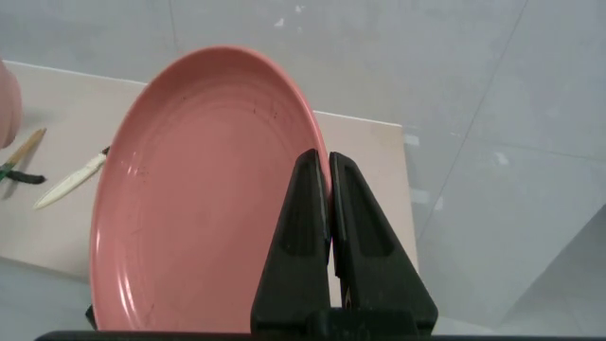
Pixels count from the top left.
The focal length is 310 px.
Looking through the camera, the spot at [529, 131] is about 0.77 m away.
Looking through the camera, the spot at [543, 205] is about 0.90 m away.
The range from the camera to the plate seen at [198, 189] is 0.19 m.
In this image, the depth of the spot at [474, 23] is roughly 0.65 m.
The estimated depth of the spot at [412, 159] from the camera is 0.88 m.
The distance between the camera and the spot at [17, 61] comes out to 0.92 m.
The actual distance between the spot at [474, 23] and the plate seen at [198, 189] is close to 0.71 m.
